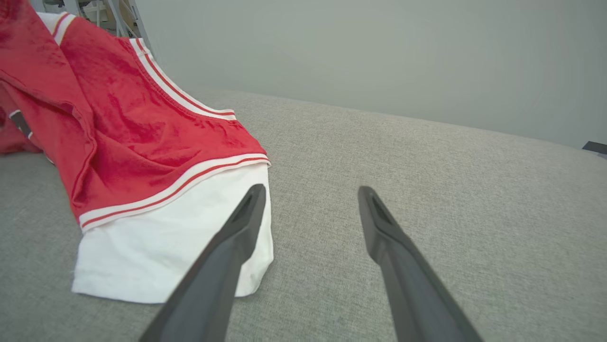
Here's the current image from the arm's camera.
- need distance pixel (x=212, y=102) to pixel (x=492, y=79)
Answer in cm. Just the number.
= 51.5
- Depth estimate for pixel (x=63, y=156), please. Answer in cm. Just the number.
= 21.2
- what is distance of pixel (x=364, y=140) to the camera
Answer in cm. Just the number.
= 28.5
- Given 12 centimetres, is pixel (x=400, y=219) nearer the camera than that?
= no
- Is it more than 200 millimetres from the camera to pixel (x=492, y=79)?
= yes
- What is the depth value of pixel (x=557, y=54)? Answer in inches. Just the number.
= 14.8
